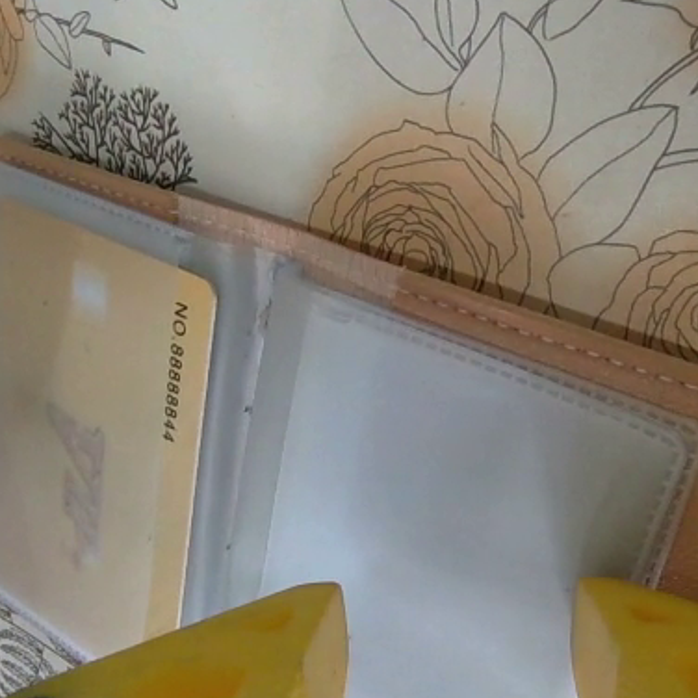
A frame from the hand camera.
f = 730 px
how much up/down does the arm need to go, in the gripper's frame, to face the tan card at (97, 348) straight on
1.6 centimetres up

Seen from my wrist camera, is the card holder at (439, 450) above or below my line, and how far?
1.4 centimetres up

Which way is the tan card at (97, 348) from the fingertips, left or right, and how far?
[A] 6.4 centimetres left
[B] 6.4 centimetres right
[A] 6.4 centimetres left

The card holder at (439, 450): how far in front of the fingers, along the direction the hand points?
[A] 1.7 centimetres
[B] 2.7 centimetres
[A] 1.7 centimetres

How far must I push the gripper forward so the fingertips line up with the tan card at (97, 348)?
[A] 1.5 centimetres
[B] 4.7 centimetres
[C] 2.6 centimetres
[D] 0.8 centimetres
[B] 4.7 centimetres

